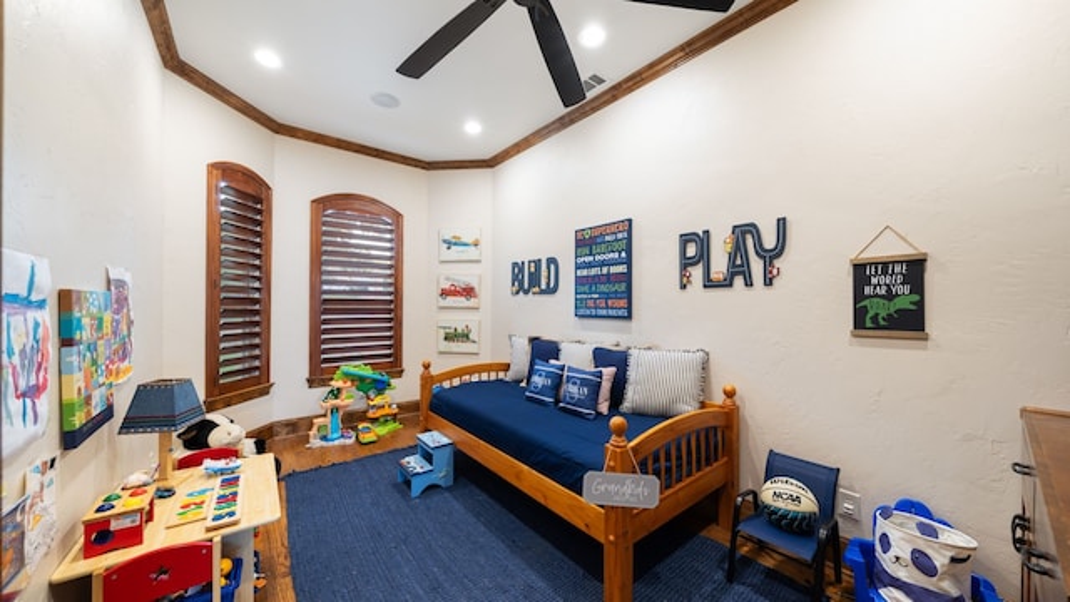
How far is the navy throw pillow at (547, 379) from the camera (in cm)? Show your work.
Edges: (550, 360), (540, 403)
True size ≈ 30.2 cm
Size in pixels = √((550 − 540)² + (403 − 360)²) = 44 px
Focal length ≈ 430 px
Distance = focal length × true size ÷ size in pixels = 430 × 30.2 ÷ 44 = 295.1 cm
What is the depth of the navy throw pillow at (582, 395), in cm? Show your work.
Edges: (583, 369), (577, 415)
True size ≈ 29.2 cm
Size in pixels = √((583 − 577)² + (415 − 369)²) = 46 px
Distance = focal length × true size ÷ size in pixels = 430 × 29.2 ÷ 46 = 273.0 cm
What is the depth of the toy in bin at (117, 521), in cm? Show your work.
Edges: (151, 486), (84, 558)
True size ≈ 31.7 cm
Size in pixels = √((151 − 84)² + (558 − 486)²) = 98 px
Distance = focal length × true size ÷ size in pixels = 430 × 31.7 ÷ 98 = 139.1 cm
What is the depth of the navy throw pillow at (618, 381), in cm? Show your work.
Edges: (617, 348), (612, 411)
True size ≈ 41.7 cm
Size in pixels = √((617 − 612)² + (411 − 348)²) = 63 px
Distance = focal length × true size ÷ size in pixels = 430 × 41.7 ÷ 63 = 284.6 cm
